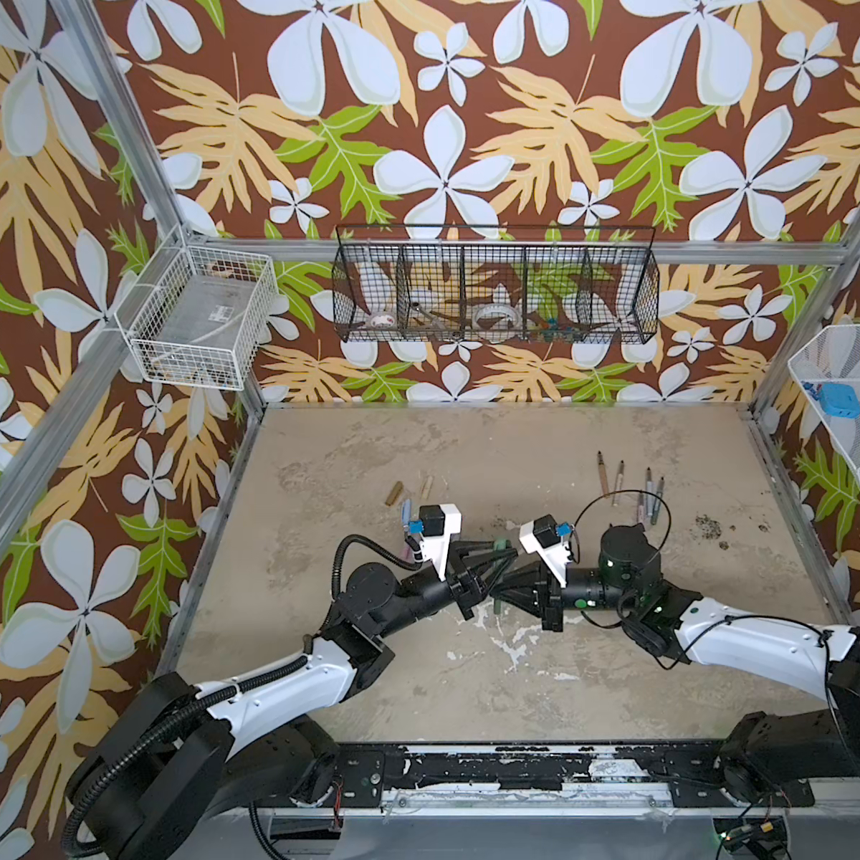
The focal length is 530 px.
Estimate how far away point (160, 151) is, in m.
0.84
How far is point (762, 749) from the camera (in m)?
0.62
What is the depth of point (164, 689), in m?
0.45
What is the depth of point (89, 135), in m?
0.73
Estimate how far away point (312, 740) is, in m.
0.65
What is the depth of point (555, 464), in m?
1.12
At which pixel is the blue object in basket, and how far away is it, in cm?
(837, 399), 87.1 cm
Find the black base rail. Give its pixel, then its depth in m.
(405, 774), 0.763 m
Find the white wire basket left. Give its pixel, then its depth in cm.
(203, 315), 87.3 cm
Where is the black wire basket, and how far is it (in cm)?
(496, 284), 100.1 cm
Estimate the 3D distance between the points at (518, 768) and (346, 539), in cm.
43.9
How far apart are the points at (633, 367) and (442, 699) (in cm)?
79.8
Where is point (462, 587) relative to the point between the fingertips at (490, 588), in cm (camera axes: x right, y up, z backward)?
-3.6, 2.5, 9.2
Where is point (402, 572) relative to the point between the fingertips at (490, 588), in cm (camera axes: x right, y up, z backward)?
-11.7, 3.3, 4.6
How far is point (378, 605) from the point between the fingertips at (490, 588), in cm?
19.9
